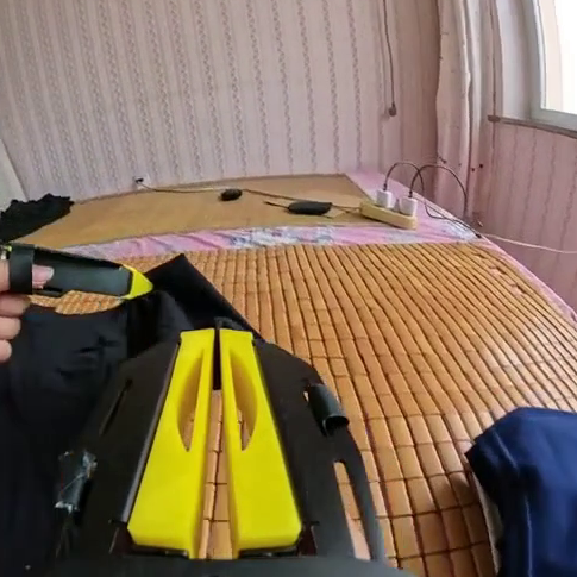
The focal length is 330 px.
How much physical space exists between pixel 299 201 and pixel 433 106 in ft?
3.666

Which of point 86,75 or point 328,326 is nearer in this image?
point 328,326

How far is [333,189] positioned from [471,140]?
77.4cm

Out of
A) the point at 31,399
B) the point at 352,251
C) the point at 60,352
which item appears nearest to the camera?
the point at 31,399

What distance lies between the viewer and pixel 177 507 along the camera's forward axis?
5.5 centimetres

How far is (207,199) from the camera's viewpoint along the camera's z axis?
128.2cm

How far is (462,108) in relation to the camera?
1.387 meters

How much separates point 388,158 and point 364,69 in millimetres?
474

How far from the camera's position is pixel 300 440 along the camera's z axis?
2.97 inches

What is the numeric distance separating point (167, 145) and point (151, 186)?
23.5cm

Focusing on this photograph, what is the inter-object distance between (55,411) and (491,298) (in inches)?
29.49

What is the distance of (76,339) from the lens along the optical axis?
18.57 inches

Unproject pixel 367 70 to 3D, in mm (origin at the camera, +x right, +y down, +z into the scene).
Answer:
(437, -1089, 1515)

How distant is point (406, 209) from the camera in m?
0.944

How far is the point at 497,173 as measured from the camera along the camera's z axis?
1.393 metres

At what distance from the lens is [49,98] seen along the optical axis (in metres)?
1.359

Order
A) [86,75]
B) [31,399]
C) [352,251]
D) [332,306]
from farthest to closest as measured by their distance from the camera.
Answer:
[86,75] → [352,251] → [332,306] → [31,399]

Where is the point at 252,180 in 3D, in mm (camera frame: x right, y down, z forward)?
(-158, -524, 1582)

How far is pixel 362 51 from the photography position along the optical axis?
1.465 m

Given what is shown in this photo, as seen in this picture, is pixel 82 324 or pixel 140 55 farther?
pixel 140 55

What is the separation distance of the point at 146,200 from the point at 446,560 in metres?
1.541

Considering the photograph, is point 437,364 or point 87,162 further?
point 87,162

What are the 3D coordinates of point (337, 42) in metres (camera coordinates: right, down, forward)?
(0.295, -1.209, 1.439)
